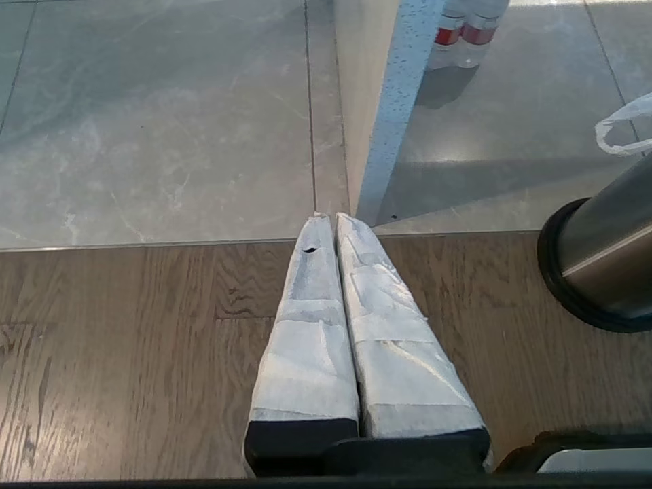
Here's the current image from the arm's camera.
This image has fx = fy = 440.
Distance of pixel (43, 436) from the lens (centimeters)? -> 61.6 centimeters
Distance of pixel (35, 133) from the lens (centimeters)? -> 83.0 centimeters
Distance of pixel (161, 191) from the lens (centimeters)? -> 79.1 centimeters
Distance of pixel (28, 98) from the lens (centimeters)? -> 86.5 centimeters
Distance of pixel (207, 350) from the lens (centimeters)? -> 68.0 centimeters
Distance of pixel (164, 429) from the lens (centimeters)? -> 63.0 centimeters
